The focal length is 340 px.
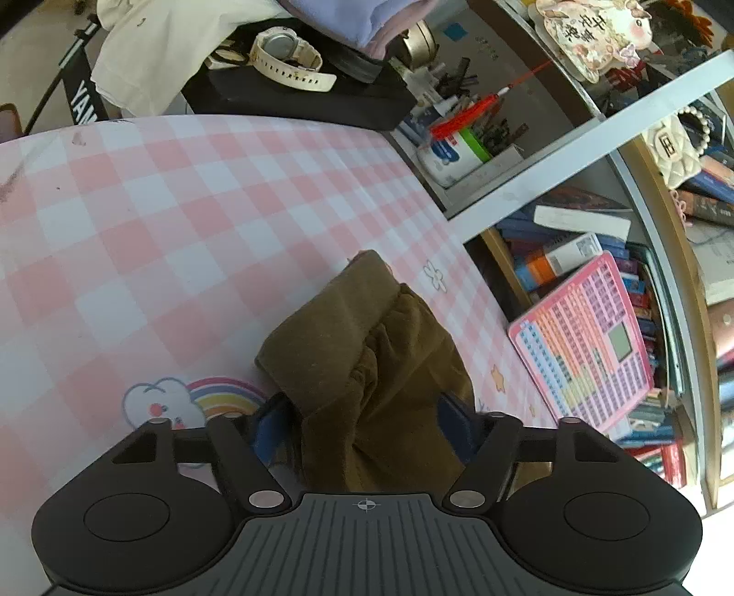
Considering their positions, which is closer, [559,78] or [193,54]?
[193,54]

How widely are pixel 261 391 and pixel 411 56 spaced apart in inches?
21.35

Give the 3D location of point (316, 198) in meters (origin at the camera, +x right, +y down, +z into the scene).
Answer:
(-0.042, -0.095, 0.262)

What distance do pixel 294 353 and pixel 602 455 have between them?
10.7 cm

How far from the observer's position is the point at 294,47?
10.59 inches

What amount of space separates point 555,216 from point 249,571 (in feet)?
1.61

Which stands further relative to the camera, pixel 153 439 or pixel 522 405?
pixel 522 405

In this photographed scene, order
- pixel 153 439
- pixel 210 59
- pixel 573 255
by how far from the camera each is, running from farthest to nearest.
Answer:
pixel 573 255 → pixel 210 59 → pixel 153 439

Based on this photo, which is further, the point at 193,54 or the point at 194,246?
the point at 193,54

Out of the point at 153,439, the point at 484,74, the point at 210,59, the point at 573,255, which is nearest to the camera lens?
the point at 153,439

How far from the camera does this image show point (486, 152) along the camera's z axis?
1.597ft

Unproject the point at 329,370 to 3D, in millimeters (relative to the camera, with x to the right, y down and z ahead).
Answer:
(-14, 20, 126)

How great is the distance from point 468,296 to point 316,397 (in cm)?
32.9

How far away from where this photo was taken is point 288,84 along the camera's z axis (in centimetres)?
25.5

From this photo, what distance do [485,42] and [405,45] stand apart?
1.049 ft

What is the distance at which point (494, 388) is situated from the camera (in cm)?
36.0

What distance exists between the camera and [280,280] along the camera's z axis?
0.646 feet

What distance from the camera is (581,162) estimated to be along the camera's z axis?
1.202ft

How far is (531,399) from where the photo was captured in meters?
0.45

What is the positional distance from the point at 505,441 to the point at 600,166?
0.75 metres

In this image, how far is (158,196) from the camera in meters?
0.15

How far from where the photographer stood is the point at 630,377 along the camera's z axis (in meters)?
0.48

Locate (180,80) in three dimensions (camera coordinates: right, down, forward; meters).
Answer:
(-0.157, -0.197, 0.203)
